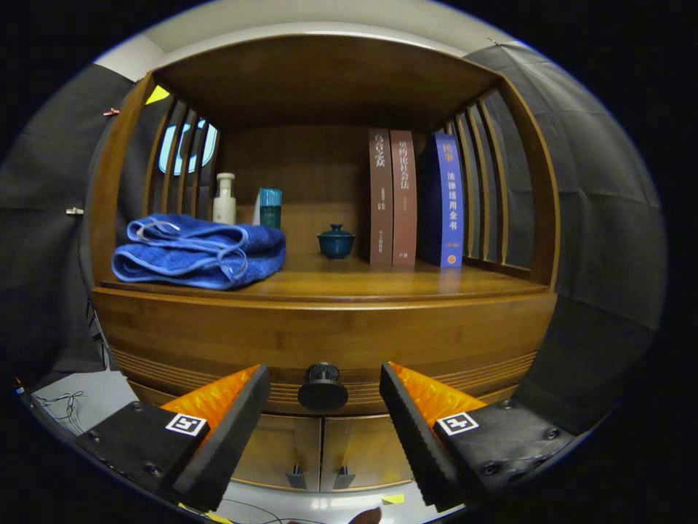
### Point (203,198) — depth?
0.466 meters

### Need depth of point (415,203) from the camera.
0.378 meters

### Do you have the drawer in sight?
yep

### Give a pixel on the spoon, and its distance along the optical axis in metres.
no spoon visible

